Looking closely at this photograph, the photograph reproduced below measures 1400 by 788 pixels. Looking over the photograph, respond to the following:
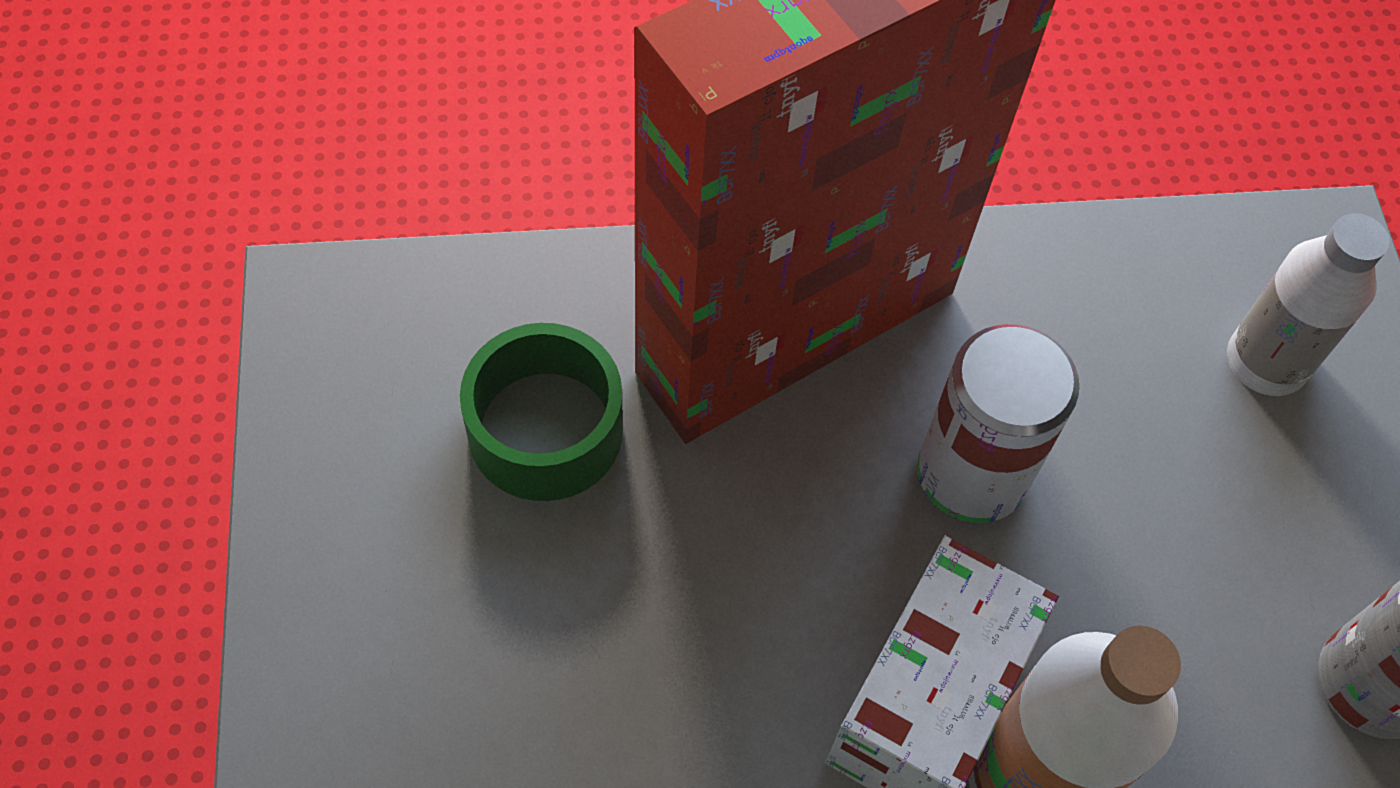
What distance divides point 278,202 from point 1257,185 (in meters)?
1.136

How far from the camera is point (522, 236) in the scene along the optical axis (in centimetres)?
96.2

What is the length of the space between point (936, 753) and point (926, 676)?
39mm

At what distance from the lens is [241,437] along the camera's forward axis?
890mm

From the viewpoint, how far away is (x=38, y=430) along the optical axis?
1587 mm

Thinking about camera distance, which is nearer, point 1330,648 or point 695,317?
point 695,317

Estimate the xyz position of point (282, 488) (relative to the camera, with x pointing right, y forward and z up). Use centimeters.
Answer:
(-24.0, 87.6, -5.4)

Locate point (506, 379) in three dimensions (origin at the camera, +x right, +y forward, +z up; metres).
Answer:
(-0.115, 0.904, 0.009)

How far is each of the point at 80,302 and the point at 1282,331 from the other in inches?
50.41

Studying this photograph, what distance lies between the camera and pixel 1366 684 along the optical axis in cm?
79.4

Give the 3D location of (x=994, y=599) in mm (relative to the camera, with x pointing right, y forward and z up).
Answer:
(151, 781, -105)

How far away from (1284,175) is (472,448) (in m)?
1.273

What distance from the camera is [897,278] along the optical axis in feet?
2.889

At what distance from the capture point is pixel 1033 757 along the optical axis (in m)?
0.698

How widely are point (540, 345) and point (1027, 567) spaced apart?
30.8cm

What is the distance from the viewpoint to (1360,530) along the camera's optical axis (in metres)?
0.888

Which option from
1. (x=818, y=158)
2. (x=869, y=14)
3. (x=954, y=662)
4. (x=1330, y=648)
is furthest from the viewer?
(x=1330, y=648)

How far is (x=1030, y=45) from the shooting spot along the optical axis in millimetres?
741

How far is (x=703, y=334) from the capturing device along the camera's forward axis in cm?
79.0

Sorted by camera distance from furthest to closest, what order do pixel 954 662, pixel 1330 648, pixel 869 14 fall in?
pixel 1330 648 → pixel 954 662 → pixel 869 14

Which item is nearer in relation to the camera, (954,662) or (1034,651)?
(954,662)

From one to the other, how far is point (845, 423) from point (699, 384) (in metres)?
0.114
